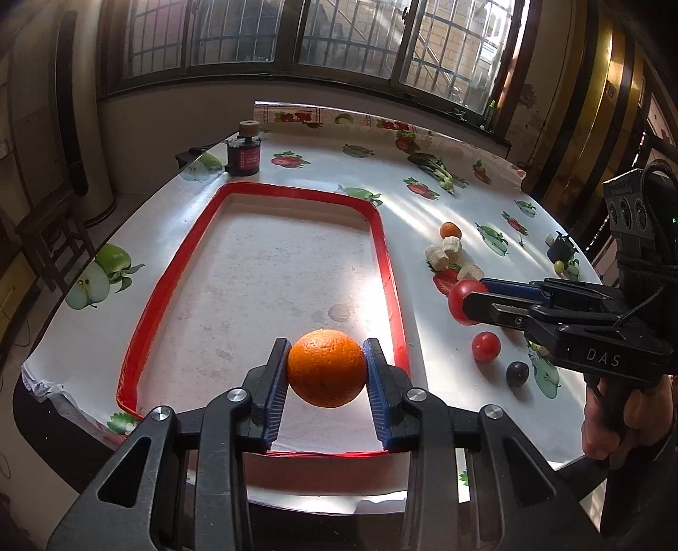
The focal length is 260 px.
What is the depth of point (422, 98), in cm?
113.7
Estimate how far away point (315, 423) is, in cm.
16.7
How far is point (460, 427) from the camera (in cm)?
6.6
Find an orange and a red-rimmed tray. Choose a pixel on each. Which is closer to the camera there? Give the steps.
Orange: pixel (326, 362), depth ≈ 9.9 cm
Red-rimmed tray: pixel (149, 326), depth ≈ 17.0 cm
Depths: 9.9 < 17.0
Closer to the camera: orange
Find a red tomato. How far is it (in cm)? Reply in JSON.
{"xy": [486, 345], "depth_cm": 21.1}
